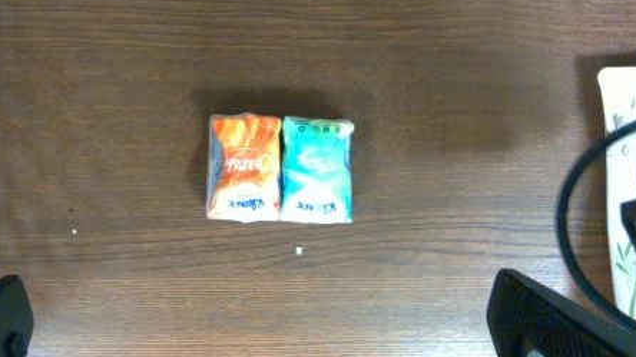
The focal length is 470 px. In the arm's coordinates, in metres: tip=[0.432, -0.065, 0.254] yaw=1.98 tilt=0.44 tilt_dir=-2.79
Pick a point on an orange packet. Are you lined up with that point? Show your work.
Orange packet: at (244, 146)
Where the gripper would land: (252, 176)
Error right in the picture ~ -0.006 m
Error up in the picture ~ 0.021 m
Picture right, in the arm's axes = (cos(yaw), sin(yaw)) = (cos(1.98), sin(1.98)) = (-0.398, 0.917)
Picture up, in the arm's axes = (-sin(yaw), cos(yaw)) = (-0.917, -0.398)
Move = error right * picture right + error up * picture up = -0.006 * (-0.398, 0.917) + 0.021 * (-0.917, -0.398) = (-0.017, -0.014) m
Target = tip + move = (0.432, -0.065) + (-0.017, -0.014) = (0.415, -0.079) m
Length of the move = sqrt((-0.017)**2 + (-0.014)**2) = 0.022 m
Lined up (within 0.02 m)? 0.022 >= 0.02, so no
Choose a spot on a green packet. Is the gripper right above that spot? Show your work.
Green packet: at (317, 138)
Where the gripper would land: (252, 176)
Error right in the picture ~ 0.045 m
Error up in the picture ~ 0.028 m
Picture right, in the arm's axes = (cos(yaw), sin(yaw)) = (cos(1.98), sin(1.98)) = (-0.398, 0.917)
Picture up, in the arm's axes = (-sin(yaw), cos(yaw)) = (-0.917, -0.398)
Move = error right * picture right + error up * picture up = 0.045 * (-0.398, 0.917) + 0.028 * (-0.917, -0.398) = (-0.044, 0.030) m
Target = tip + move = (0.432, -0.065) + (-0.044, 0.030) = (0.388, -0.035) m
Length of the move = sqrt((-0.044)**2 + 0.030**2) = 0.053 m
Lined up (within 0.02 m)? 0.053 >= 0.02, so no
